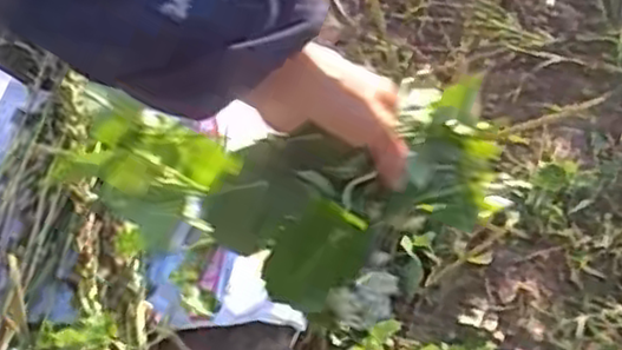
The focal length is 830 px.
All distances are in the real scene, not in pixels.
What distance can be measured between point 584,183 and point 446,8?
523 millimetres

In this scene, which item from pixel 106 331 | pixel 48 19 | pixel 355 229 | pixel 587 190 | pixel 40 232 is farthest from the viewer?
pixel 587 190

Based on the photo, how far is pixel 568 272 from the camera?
4.669 feet

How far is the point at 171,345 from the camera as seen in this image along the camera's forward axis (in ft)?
4.220

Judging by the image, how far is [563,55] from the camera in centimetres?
172.2

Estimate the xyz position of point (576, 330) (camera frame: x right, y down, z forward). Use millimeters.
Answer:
(428, 251, 1361)

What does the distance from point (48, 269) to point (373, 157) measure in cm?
98.8

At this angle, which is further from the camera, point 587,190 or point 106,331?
point 587,190

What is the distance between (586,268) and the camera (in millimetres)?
1424

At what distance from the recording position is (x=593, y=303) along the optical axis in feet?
4.553

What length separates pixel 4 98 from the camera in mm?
1561

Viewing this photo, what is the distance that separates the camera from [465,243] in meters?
1.466

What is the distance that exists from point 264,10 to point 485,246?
1.078 meters

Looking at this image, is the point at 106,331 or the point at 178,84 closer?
the point at 178,84

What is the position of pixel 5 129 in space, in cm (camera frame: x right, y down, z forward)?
(-56.8, -8.6, 153.3)

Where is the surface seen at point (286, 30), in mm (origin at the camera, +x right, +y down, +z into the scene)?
(-13, -76, 435)

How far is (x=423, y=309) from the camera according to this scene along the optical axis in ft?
4.591

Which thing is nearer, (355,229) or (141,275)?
(355,229)

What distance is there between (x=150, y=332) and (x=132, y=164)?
70.0 cm

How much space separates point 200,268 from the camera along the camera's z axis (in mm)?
1321

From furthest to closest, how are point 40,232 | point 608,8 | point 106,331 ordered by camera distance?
point 608,8 → point 40,232 → point 106,331

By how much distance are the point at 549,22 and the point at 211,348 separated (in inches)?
39.94

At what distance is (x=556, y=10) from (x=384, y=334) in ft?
2.984
